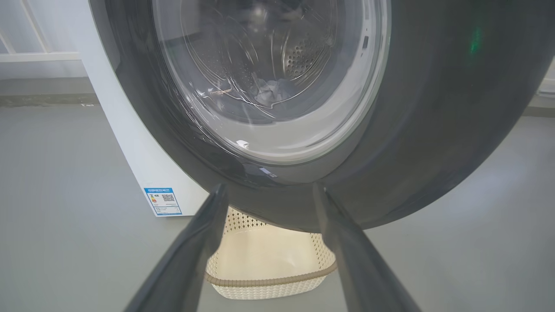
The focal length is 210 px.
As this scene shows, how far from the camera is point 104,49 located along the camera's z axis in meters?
0.31

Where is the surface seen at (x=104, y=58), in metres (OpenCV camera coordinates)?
(-0.280, -0.149, 0.328)

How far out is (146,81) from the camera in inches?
12.98

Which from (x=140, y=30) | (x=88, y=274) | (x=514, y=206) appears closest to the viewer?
(x=140, y=30)

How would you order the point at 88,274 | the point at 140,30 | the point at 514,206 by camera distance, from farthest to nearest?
1. the point at 514,206
2. the point at 88,274
3. the point at 140,30

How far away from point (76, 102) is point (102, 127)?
0.27m

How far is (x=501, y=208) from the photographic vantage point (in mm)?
650

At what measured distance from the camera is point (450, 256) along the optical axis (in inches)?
20.35

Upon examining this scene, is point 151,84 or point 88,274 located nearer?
point 151,84

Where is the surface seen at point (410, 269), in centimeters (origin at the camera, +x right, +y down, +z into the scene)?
(31.3, 28.1, 48.8)

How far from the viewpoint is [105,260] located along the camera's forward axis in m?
0.48

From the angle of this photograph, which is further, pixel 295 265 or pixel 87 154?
pixel 87 154

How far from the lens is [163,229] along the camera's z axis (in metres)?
0.55

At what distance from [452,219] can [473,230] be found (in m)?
0.05

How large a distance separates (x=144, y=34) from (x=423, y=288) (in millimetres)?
722

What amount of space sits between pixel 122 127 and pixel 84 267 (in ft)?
1.15

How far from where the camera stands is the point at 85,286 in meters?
0.43

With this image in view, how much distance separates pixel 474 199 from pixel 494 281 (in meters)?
0.30

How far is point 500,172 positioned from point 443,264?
60.6cm

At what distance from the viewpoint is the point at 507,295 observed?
1.431 ft

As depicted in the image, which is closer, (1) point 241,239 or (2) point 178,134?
(2) point 178,134

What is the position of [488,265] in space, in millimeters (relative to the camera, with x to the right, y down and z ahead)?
(521, 285, 497)

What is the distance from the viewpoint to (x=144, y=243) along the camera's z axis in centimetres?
51.6
